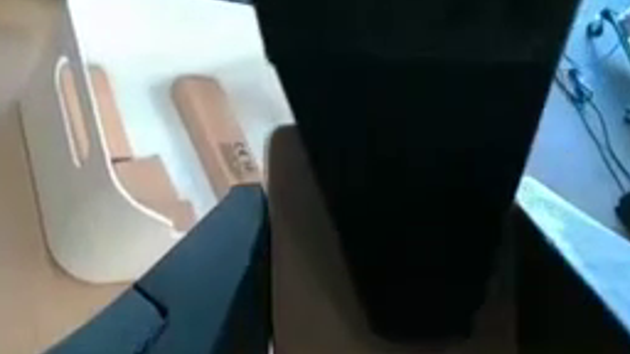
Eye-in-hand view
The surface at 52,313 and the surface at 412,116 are 14 inches apart.
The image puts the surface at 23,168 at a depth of 17 inches.
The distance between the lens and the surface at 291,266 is 4 inches.
